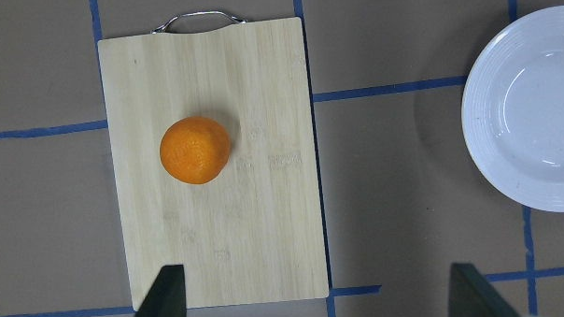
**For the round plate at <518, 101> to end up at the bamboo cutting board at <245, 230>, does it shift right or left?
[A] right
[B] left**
[B]

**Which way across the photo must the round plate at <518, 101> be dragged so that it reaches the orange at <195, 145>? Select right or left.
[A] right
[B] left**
[B]

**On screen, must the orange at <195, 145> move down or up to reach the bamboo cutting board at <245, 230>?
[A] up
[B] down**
[B]

